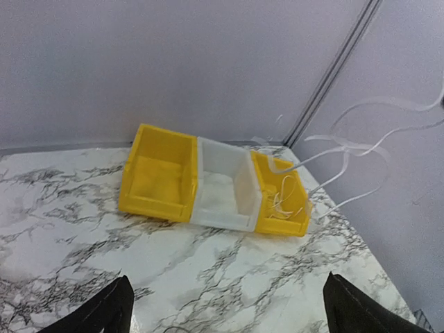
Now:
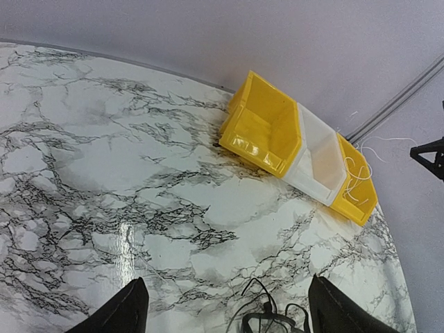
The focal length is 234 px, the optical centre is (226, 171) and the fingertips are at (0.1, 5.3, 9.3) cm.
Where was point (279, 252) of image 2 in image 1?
[202, 294]
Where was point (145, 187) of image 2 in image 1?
[63, 267]
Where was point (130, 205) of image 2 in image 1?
[53, 285]
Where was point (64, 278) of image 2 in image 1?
out of view
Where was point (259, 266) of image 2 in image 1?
[180, 313]
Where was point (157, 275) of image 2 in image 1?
out of view
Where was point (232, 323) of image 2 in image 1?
out of view
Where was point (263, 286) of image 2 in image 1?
[188, 330]
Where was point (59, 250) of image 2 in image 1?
[10, 332]
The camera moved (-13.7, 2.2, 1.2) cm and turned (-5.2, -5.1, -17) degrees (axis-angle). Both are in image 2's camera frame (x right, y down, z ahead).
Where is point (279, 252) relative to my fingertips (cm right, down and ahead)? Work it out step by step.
In image 1: (202, 294)
Lens distortion: too large to triangulate
Estimated depth ≈ 32.9 cm
Right of the camera ≈ 8.0 cm
Down from the camera ≈ 12.1 cm
Offset = (right, down, depth) − fingertips = (8.0, 12.1, 32.9) − (0.1, 5.3, 9.3) = (7.9, 6.8, 23.6) cm
Would closing now pinch that exact spot? no
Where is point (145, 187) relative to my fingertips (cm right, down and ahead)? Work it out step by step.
In image 1: (63, 267)
Lens distortion: too large to triangulate
Estimated depth ≈ 27.8 cm
Right of the camera ≈ -10.1 cm
Down from the camera ≈ 2.0 cm
Offset = (right, down, depth) − fingertips = (-10.1, 2.0, 27.8) − (0.1, 5.3, 9.3) = (-10.2, -3.3, 18.5) cm
Would closing now pinch that exact spot? no
